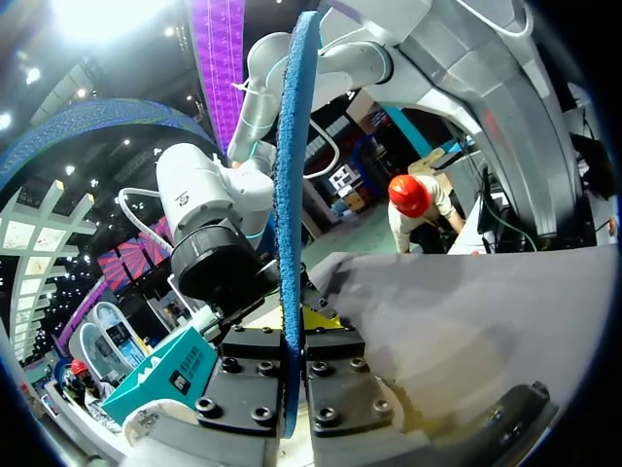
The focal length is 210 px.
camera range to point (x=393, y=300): 0.3 m
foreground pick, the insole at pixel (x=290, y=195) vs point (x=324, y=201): the insole at pixel (x=290, y=195)
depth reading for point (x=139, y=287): 5.2 m
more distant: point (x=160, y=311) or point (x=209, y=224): point (x=160, y=311)
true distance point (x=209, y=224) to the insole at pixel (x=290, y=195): 0.2 m
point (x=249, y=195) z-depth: 0.3 m
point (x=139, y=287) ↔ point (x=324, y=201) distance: 6.9 m
